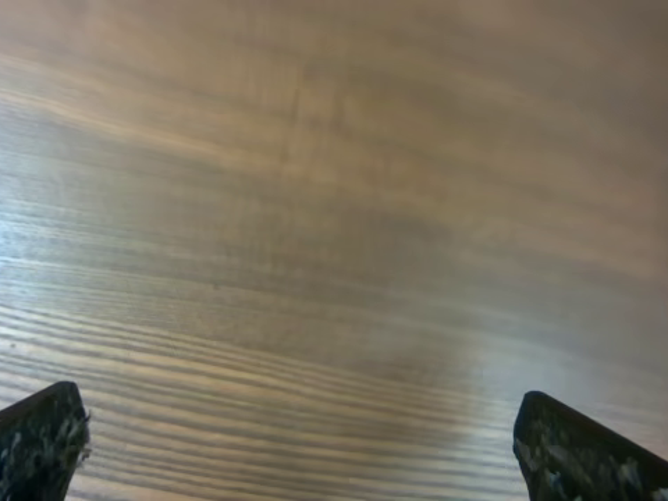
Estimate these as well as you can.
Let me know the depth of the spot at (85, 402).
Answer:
25.6 cm.
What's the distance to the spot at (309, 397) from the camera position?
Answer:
29.9 cm.
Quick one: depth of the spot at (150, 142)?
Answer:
30.0 cm.
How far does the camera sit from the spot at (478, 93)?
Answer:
40.4 cm.
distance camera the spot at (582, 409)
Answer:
36.7 cm.
